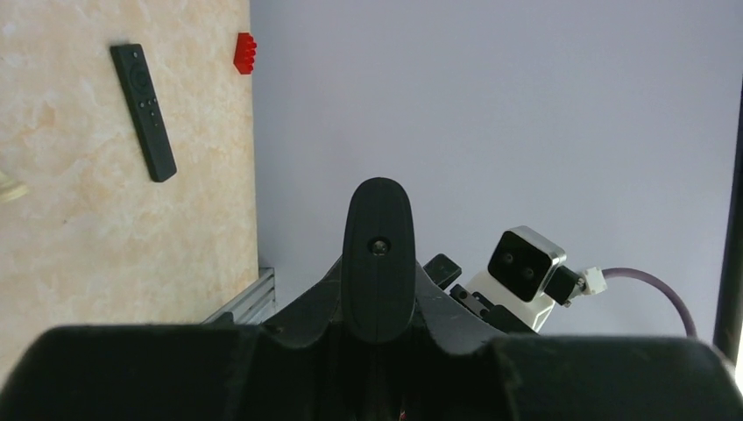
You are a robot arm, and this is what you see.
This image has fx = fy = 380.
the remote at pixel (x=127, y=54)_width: 3.3 cm
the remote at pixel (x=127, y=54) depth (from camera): 39.0 cm
